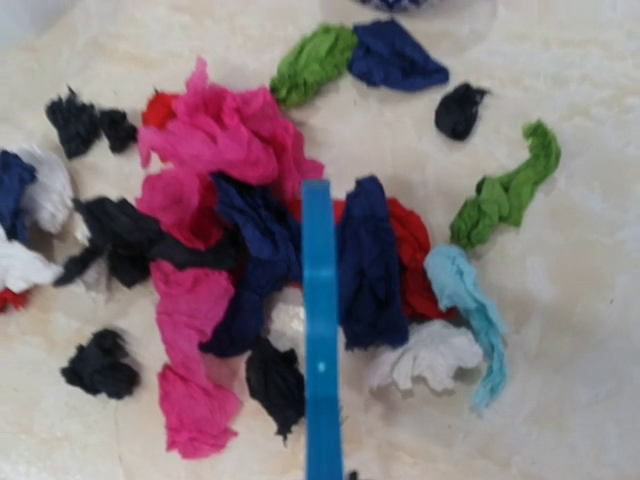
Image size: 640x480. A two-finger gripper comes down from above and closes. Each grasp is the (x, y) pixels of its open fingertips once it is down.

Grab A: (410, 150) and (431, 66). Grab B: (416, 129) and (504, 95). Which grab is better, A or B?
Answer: B

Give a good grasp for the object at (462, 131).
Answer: [[421, 98], [494, 127]]

